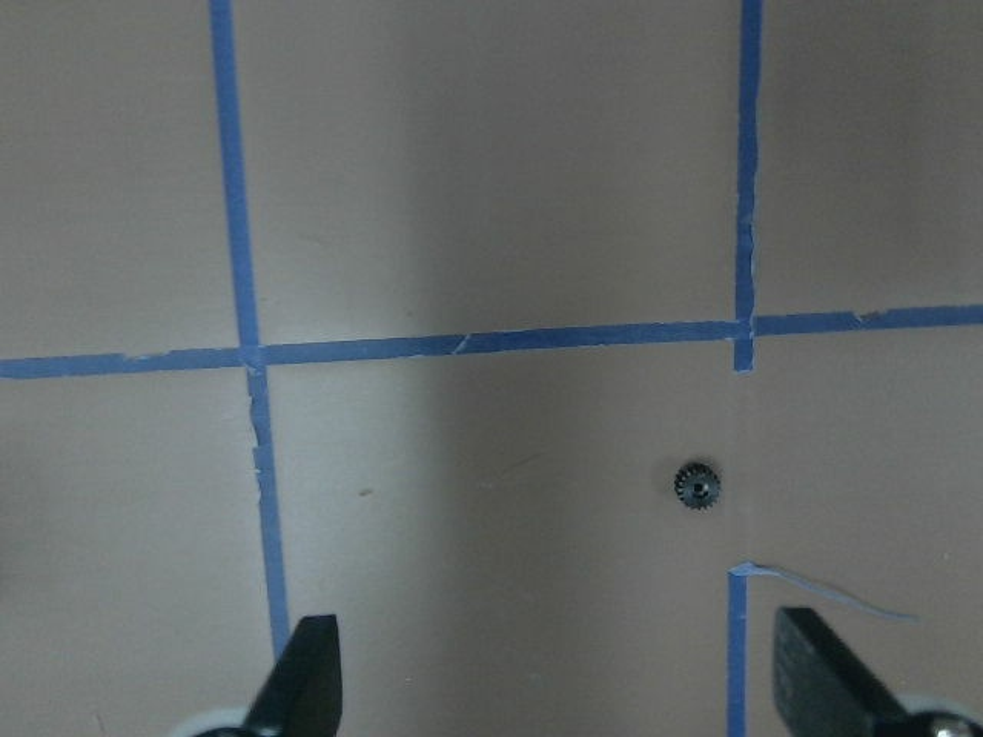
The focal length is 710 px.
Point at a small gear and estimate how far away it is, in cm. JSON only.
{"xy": [698, 484], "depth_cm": 35.9}
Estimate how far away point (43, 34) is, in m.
0.328
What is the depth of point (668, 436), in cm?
36.1
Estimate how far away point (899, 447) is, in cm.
36.2
